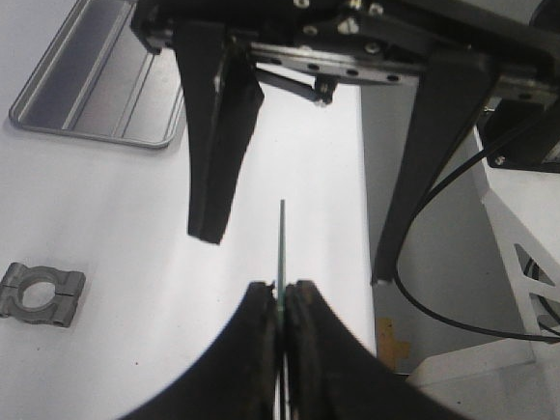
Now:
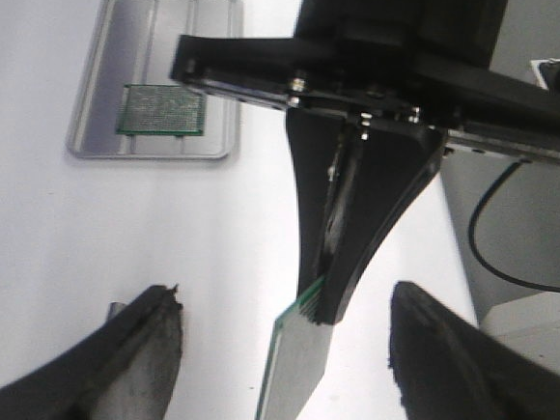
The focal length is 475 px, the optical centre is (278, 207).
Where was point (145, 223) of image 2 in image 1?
[71, 196]
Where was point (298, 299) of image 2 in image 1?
moved
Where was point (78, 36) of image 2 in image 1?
[44, 22]
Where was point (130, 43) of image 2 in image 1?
[94, 36]
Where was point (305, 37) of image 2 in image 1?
moved
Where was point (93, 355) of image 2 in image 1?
on the gripper
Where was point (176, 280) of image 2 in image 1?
[90, 252]
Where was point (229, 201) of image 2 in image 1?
[160, 187]
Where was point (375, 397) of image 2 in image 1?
hidden
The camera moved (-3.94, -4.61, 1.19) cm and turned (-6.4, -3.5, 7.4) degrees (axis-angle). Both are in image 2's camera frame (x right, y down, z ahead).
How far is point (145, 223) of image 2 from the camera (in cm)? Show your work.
Match in image 1: (71, 196)
Lens distortion: small
With the camera's turn undone = (71, 196) rotated by (6.4, 3.5, -7.4) degrees = (100, 168)
Disparity in y = 168 - 223 = -55 px
Pixels from centre = 168 - 207 = -39 px
Depth = (focal length · move down - pixels from centre · move ahead) / disparity = (475 · (-4.61) - (-39) · 1.19) / (-55) = (-2189.75 - (-46.41)) / (-55) = -2143.34 / (-55) = 39.0 cm
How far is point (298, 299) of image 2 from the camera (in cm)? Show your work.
Match in image 1: it moved, so can't triangulate
Depth by eye ≈ 15.0 cm
